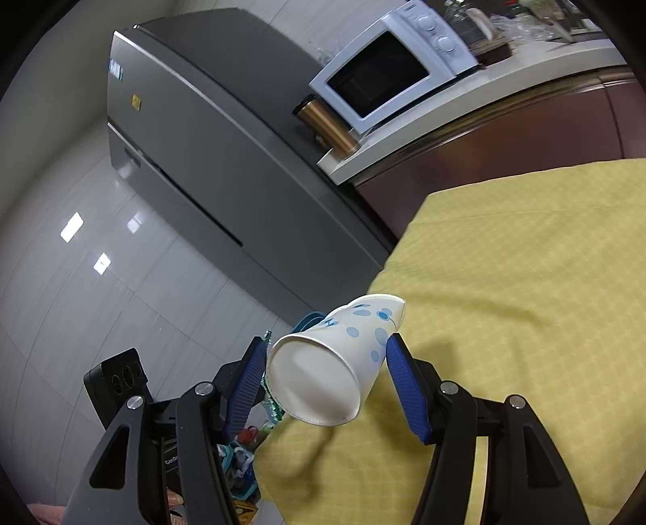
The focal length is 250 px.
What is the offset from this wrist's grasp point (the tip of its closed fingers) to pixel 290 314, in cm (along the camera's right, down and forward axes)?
(-20.3, 16.7, 126.3)

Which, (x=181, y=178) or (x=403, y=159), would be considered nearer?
(x=403, y=159)

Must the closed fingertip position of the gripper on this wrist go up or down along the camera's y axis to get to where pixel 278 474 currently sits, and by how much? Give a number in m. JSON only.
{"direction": "down", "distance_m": 0.170}

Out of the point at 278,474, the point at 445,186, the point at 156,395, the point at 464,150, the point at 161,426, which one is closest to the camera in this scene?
the point at 161,426

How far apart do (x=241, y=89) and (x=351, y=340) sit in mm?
736

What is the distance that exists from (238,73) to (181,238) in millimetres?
975

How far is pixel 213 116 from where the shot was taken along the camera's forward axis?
0.493 m

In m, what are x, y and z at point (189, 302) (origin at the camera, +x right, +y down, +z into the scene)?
(-0.750, 0.132, 1.216)

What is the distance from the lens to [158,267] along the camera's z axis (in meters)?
1.128

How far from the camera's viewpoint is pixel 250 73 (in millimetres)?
544

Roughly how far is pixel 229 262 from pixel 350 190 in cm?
75.7

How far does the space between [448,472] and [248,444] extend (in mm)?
1485

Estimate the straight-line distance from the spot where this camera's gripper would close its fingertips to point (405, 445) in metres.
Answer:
0.105

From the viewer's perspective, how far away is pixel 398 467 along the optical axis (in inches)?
5.34

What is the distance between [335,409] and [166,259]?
4.526 ft

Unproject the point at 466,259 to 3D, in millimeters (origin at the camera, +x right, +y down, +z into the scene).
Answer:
(140, -19, 219)

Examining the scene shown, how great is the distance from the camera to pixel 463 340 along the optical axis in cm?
17.2

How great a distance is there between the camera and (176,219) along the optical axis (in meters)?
1.068

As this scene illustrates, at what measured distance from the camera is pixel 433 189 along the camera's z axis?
540 mm

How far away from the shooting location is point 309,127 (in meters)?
0.645

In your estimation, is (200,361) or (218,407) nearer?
(218,407)

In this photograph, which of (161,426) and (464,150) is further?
(464,150)

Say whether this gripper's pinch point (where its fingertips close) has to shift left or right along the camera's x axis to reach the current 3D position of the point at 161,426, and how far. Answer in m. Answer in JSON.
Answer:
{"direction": "left", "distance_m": 0.059}

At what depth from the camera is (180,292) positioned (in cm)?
118.9

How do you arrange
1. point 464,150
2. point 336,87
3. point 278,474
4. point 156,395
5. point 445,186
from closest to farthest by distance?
point 278,474 → point 464,150 → point 445,186 → point 336,87 → point 156,395

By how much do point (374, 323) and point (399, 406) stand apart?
0.093 m

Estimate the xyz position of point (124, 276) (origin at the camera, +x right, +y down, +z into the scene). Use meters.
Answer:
(-1.074, -0.012, 0.997)
